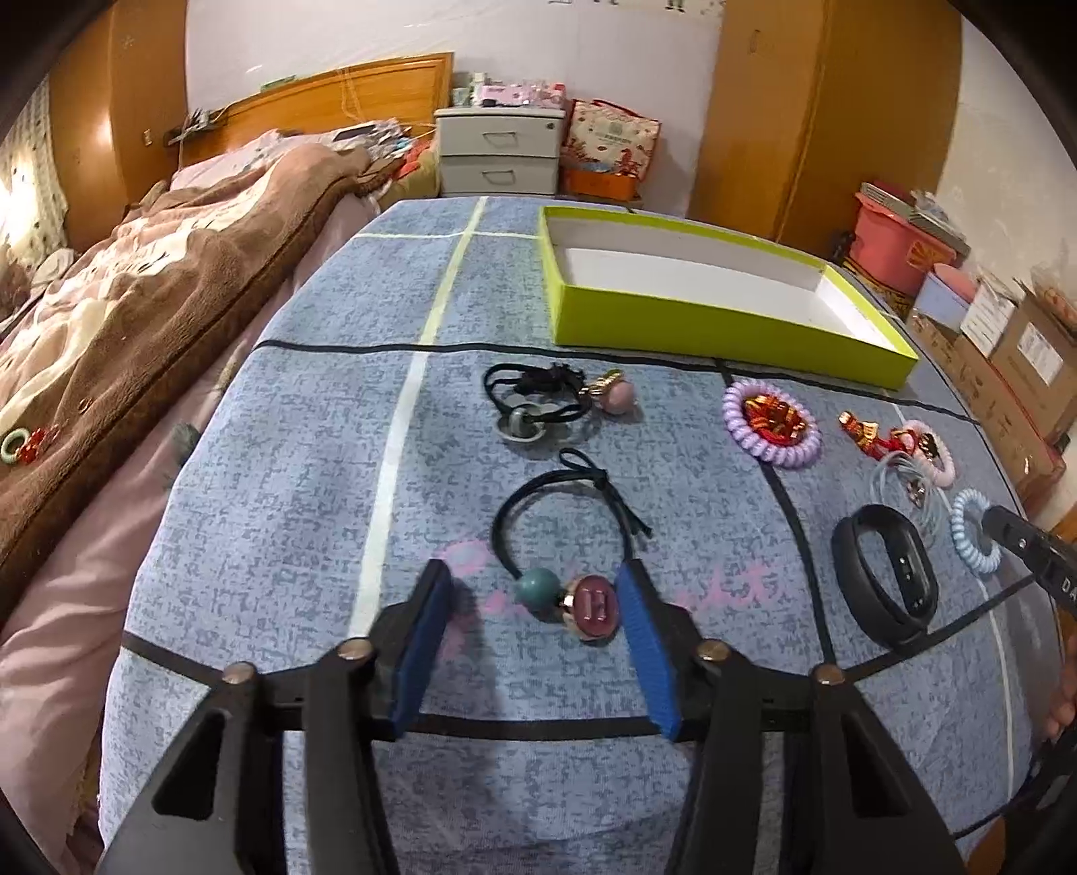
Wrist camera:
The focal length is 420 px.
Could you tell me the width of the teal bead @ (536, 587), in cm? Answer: 1.3 cm.
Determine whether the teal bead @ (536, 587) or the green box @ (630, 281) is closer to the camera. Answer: The teal bead.
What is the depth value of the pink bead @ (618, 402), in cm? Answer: 16.5 cm.
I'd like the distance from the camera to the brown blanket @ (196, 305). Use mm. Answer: 338 mm.
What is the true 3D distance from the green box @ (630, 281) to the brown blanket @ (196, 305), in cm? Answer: 47.0 cm.
